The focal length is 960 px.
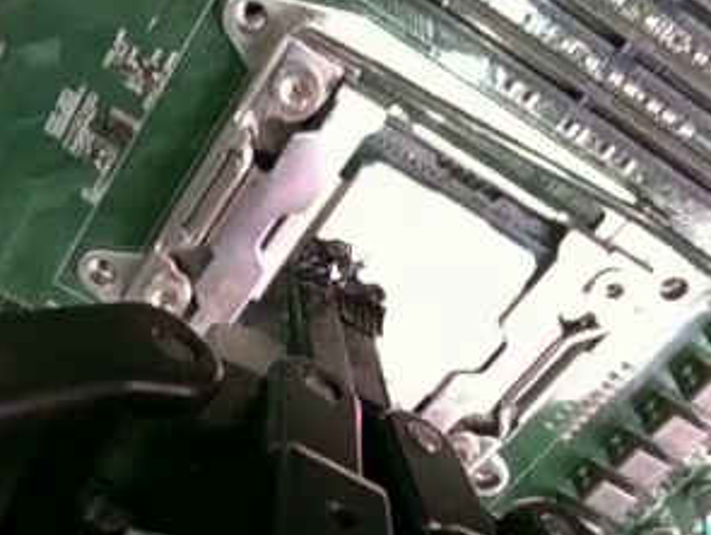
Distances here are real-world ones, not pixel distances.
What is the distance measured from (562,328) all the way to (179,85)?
0.09 m

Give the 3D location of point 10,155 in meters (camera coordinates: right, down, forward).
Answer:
(-0.063, -0.021, 0.172)

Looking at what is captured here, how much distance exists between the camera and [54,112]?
169mm

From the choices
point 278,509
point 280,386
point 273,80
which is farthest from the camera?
point 273,80

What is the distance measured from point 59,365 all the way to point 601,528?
0.15m

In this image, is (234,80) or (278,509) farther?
(234,80)

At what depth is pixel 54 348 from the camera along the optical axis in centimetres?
9.7

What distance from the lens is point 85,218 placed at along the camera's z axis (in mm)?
178

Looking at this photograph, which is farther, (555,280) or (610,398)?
(610,398)

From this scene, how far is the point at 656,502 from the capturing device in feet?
0.71

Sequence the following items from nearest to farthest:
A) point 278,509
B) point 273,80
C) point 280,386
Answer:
point 278,509
point 280,386
point 273,80

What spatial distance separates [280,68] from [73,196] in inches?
1.83

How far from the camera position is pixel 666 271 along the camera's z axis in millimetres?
187

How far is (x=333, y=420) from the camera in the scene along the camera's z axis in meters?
0.12

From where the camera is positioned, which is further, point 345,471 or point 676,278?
point 676,278

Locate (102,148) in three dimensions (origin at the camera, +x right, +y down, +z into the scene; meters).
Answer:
(-0.046, -0.022, 0.172)

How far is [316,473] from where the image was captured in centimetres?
9.7

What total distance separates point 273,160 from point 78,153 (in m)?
0.04

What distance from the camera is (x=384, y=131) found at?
170mm

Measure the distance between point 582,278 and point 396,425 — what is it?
0.216 feet

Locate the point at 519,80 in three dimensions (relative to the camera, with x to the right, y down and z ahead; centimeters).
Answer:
(2.7, -3.1, 16.9)

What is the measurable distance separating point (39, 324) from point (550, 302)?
4.29 inches

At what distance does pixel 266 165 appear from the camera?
0.17m
